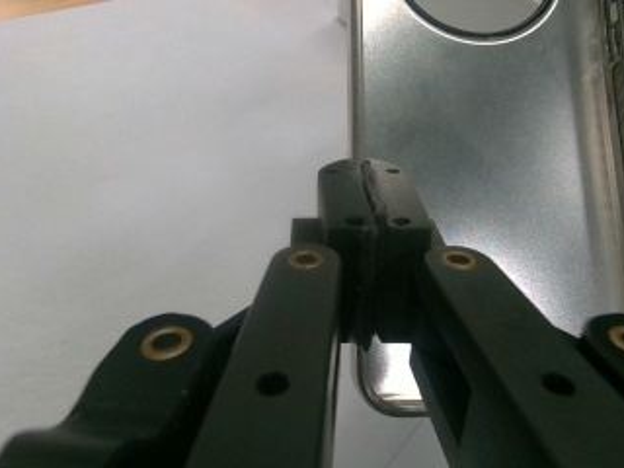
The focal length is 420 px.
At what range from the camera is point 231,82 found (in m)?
0.326

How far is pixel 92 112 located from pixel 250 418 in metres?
0.285

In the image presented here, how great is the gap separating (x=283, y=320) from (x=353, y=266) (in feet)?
0.090

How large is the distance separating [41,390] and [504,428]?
0.604ft

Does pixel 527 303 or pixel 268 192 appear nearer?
pixel 527 303

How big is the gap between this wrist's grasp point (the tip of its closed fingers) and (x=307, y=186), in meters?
0.167

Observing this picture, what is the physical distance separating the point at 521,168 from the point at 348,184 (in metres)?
0.083

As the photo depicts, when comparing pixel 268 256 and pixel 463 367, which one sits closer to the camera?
pixel 463 367

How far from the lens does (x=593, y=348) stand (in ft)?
0.197

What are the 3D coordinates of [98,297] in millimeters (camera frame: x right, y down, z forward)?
(-100, 30, 202)

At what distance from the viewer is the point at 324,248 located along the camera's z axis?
0.084m

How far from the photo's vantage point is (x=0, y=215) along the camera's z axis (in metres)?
0.219

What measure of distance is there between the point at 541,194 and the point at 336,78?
24.6 centimetres

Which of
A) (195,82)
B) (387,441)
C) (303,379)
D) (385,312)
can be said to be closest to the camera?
(303,379)

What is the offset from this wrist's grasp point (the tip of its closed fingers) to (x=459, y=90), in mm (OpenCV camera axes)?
(47, -50, 52)

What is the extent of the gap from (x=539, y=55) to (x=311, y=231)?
0.133m

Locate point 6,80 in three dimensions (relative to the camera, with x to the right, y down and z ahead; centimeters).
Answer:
(-19.8, -9.9, 28.1)

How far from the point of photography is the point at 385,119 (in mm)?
157

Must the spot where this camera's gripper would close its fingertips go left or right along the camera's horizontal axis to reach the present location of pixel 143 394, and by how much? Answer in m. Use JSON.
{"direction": "left", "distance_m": 0.031}

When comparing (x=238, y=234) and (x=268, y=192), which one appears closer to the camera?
(x=238, y=234)

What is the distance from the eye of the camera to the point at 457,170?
15.2cm

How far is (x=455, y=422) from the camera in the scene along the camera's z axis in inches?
2.74

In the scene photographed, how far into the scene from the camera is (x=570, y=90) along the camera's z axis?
0.526 feet

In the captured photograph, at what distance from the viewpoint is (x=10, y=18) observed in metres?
0.325

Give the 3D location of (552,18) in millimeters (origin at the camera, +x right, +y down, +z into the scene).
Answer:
(100, -90, 170)

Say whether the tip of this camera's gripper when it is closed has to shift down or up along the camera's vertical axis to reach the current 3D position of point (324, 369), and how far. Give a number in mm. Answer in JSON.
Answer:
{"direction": "down", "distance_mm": 22}

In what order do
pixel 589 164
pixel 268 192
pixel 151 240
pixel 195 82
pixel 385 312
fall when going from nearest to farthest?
pixel 385 312 < pixel 589 164 < pixel 151 240 < pixel 268 192 < pixel 195 82
